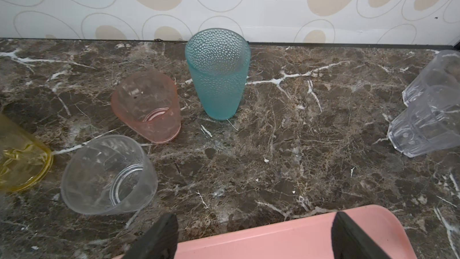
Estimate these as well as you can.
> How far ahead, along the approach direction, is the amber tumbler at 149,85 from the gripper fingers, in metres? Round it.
~0.20 metres
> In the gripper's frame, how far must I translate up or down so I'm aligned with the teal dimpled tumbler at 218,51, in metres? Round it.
Up: 0.04 metres
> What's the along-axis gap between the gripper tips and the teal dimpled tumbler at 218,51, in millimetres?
~205 millimetres
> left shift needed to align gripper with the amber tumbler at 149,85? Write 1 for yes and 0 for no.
1
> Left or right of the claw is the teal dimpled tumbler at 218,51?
Left
